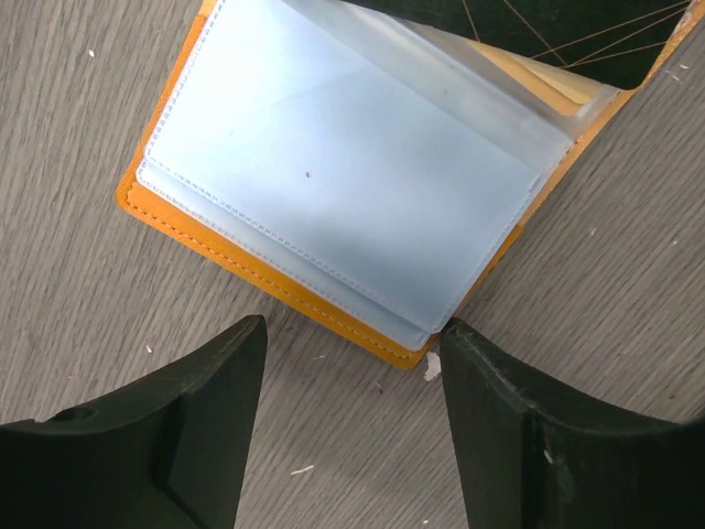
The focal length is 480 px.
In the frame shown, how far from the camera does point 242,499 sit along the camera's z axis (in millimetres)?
182

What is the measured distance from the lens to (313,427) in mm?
167

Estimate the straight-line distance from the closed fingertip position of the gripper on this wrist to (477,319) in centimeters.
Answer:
4.0

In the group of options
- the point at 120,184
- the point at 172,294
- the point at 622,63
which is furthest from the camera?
the point at 172,294

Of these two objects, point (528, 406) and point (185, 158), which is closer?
point (528, 406)

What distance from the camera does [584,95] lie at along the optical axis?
113 millimetres

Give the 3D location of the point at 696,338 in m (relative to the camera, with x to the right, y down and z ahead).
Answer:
(0.105, 0.023, 0.142)

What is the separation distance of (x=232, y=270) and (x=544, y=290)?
9.2 cm

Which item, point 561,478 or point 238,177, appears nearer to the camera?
point 561,478

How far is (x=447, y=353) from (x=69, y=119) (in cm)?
12.8

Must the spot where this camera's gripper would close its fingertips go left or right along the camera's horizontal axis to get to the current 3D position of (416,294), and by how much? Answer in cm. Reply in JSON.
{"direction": "right", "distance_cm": 1.9}

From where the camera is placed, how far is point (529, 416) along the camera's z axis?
73mm

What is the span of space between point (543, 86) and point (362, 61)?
0.142 ft

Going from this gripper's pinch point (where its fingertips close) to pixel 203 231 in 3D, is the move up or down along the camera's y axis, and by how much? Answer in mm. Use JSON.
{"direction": "up", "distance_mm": 29}

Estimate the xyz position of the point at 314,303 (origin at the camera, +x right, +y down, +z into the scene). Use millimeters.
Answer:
(-11, 11, 139)

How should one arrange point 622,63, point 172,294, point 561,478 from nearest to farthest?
point 561,478
point 622,63
point 172,294

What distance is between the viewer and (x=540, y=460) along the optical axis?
0.068 m

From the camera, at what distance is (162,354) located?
0.535ft

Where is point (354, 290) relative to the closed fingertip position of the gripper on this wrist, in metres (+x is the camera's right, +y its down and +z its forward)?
(0.001, -0.013, -0.015)

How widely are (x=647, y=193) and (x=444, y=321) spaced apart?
66mm

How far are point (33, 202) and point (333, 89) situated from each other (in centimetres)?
10.3

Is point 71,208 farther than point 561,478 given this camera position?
Yes

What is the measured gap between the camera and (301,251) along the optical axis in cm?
13.2

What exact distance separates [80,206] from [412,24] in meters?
0.111

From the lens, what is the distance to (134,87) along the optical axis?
13.4 cm

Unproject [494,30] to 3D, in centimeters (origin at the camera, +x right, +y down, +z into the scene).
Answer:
(3.2, -5.3, 10.7)

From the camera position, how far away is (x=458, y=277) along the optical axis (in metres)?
0.130
